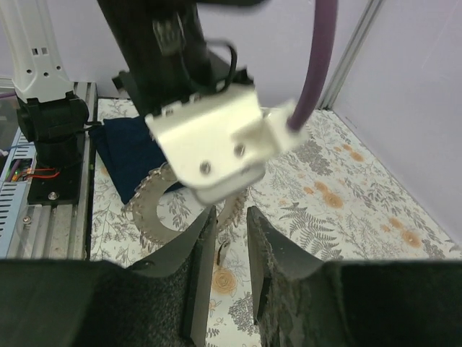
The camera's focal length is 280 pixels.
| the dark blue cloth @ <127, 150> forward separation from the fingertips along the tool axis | 30.1 cm. |
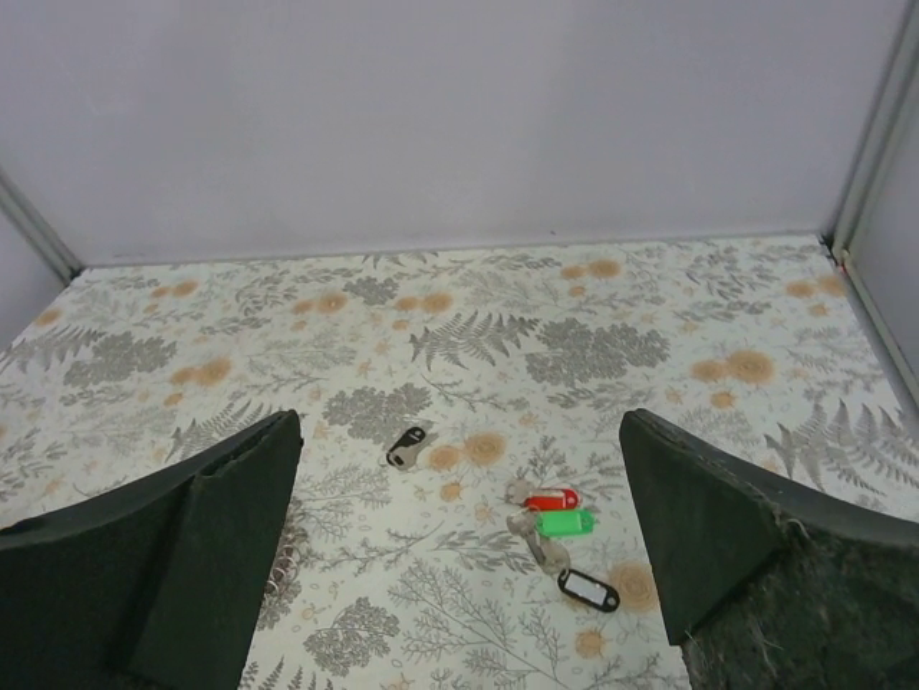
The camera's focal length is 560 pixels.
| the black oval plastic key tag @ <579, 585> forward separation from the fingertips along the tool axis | 5.8 cm. |
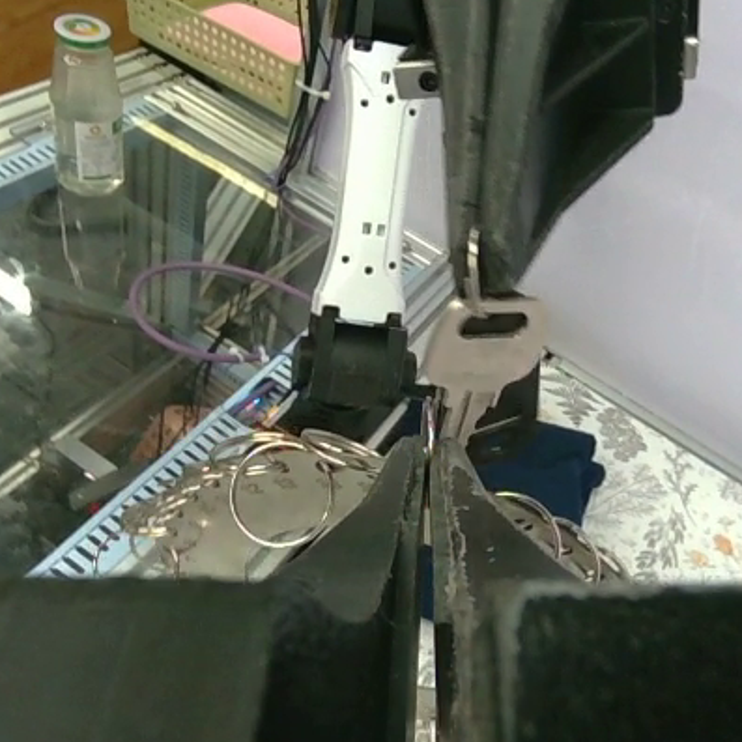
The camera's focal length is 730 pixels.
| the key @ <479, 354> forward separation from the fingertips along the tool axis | 0.8 cm. |
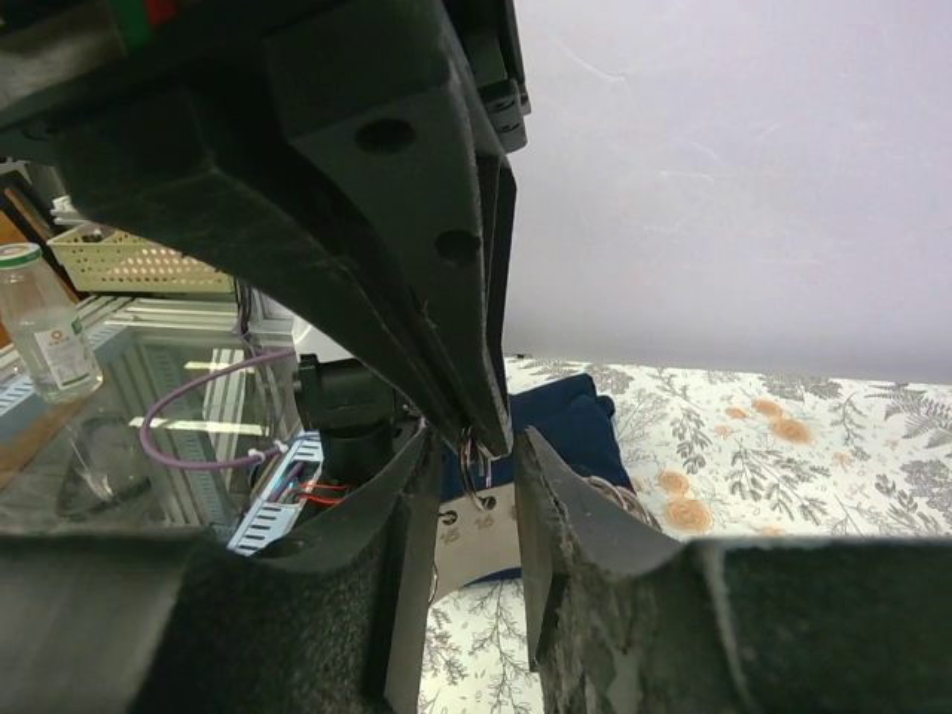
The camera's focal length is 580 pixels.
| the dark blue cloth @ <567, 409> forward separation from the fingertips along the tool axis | 23.5 cm. |
